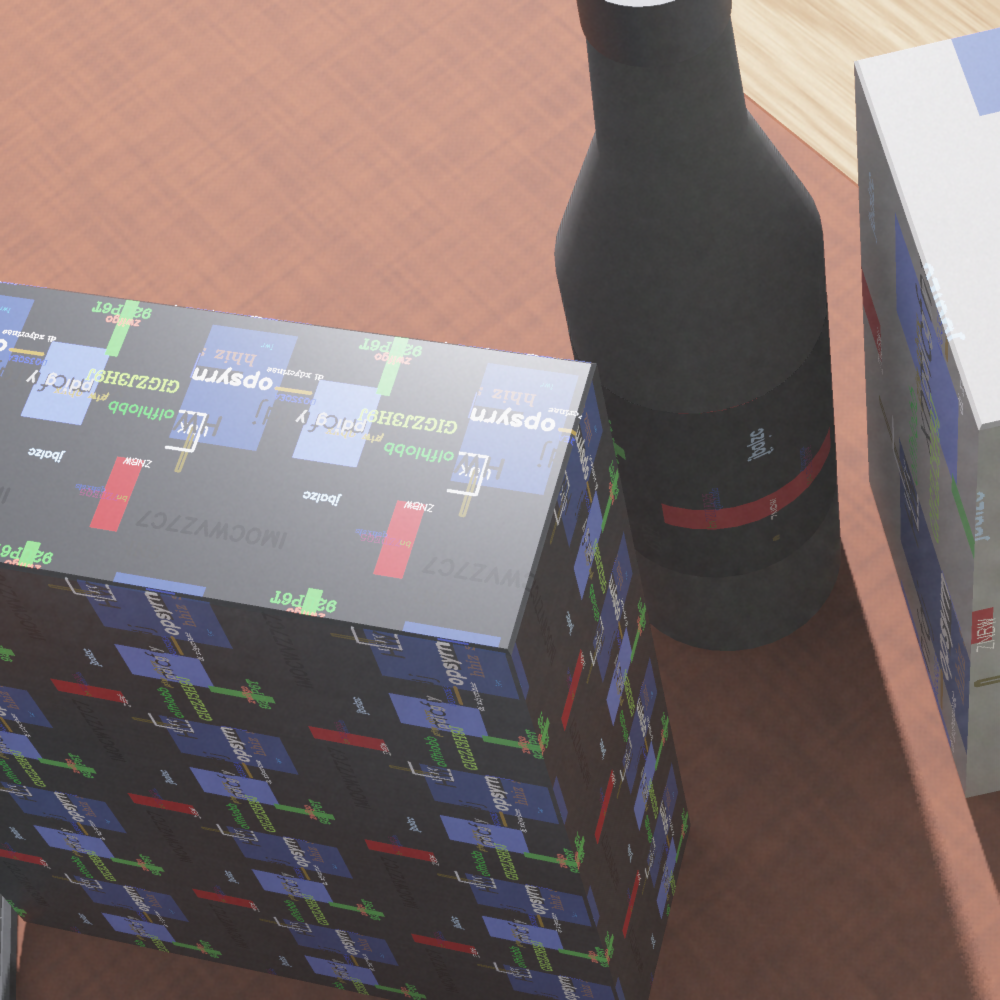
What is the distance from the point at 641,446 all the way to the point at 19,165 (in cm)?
29.2

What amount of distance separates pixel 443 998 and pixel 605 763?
0.12m

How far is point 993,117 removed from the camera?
0.50 metres

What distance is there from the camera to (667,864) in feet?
1.92

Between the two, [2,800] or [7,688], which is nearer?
[7,688]

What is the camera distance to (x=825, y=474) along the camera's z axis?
0.59 m

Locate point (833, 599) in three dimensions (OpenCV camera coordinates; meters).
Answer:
(0.089, 0.026, 0.638)

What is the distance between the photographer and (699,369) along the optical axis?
1.715ft

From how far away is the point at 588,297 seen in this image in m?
0.52

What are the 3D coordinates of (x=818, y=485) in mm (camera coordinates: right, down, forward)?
(78, -4, 589)

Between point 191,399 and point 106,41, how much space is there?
373 millimetres

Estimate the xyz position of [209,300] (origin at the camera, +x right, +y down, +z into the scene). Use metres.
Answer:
(-0.088, -0.060, 0.722)

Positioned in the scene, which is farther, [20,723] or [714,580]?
[714,580]

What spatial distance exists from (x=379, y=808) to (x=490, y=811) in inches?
1.06

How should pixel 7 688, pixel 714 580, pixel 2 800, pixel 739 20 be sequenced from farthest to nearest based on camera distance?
1. pixel 739 20
2. pixel 714 580
3. pixel 2 800
4. pixel 7 688

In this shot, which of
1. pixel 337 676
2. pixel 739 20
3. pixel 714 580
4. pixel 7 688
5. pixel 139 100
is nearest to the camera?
pixel 337 676

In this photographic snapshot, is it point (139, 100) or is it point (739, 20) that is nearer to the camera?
point (139, 100)

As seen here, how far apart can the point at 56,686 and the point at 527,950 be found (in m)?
0.13

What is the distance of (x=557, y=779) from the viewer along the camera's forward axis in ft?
1.49

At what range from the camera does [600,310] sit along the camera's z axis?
0.52 meters

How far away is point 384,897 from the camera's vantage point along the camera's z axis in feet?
1.74

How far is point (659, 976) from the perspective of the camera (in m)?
0.59

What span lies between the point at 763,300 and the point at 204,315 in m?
0.13
